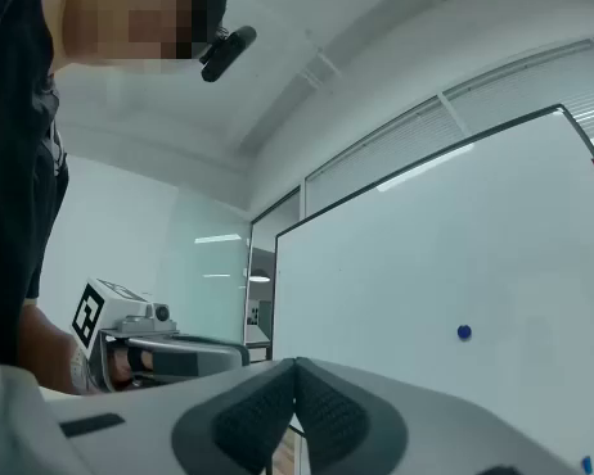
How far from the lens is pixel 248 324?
1.885m

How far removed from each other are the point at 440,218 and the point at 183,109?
300.1 cm

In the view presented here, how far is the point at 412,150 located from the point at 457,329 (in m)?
1.002

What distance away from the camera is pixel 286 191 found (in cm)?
184.7

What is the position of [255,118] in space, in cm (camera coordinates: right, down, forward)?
(-50.1, -147.4, 222.2)

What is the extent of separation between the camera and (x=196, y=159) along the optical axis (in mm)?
2344

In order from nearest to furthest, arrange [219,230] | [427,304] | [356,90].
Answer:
[427,304] < [356,90] < [219,230]

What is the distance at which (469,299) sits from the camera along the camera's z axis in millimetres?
338

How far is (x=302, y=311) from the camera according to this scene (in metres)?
0.749

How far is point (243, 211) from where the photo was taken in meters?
2.334

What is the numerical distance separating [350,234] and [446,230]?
31.1cm

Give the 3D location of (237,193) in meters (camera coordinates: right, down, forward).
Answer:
(-0.809, -0.615, 2.586)

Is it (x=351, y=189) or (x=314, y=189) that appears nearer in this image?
(x=351, y=189)

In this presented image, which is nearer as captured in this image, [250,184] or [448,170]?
[448,170]

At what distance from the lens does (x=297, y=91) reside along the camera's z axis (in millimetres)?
2083

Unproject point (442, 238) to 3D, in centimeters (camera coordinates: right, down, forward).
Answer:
(36.8, -0.7, 42.8)

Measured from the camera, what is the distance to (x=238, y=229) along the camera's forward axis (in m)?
2.120

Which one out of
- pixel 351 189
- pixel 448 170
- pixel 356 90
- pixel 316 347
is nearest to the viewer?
pixel 448 170

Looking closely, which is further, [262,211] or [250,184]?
[250,184]

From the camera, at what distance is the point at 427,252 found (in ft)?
1.479

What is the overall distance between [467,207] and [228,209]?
81.36 inches

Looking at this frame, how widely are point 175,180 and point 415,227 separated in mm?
2489

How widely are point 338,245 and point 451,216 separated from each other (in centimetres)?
37.7
